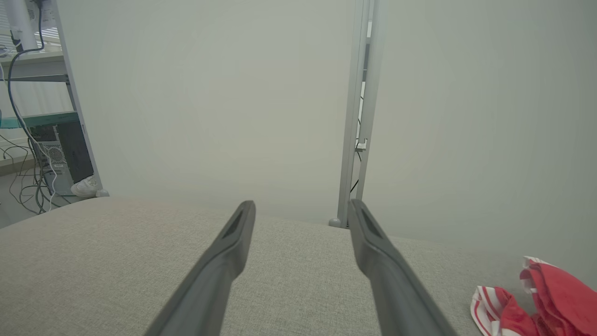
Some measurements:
[request] Where along the depth axis is the surface at (173, 142), counting from the camera, in meters? Return JSON.
[reply] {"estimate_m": 0.769}
[request] Where along the depth axis is the surface at (532, 164), counting from the camera, in meters? Return JSON.
[reply] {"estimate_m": 0.549}
[request] Where along the depth axis is the surface at (187, 295), counting from the camera, in meters? Return JSON.
[reply] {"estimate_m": 0.060}
[request] Where along the depth axis is the surface at (125, 70), counting from the camera, in meters? Return JSON.
[reply] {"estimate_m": 0.717}
[request] Where along the depth axis is the surface at (186, 79), counting from the camera, in meters? Return JSON.
[reply] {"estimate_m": 0.692}
[request] Where along the depth axis is the surface at (233, 263), counting from the camera, in meters? Return JSON.
[reply] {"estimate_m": 0.078}
[request] Where along the depth axis is the surface at (500, 61), counting from the camera, in meters? Return JSON.
[reply] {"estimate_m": 0.511}
